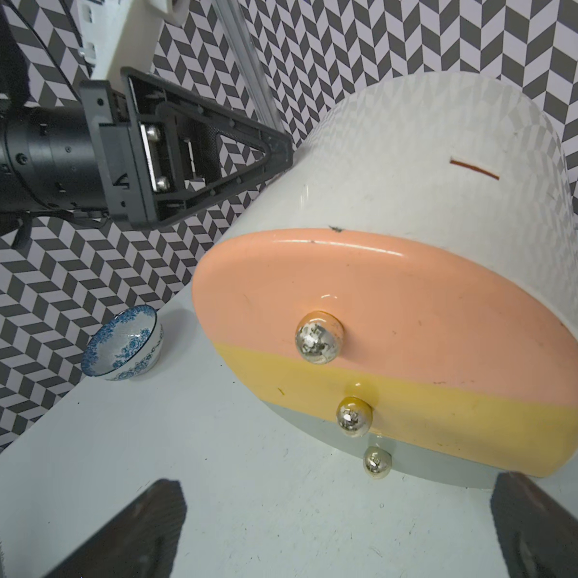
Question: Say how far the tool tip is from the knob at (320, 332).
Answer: about 54 mm

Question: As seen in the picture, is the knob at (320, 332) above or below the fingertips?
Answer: above

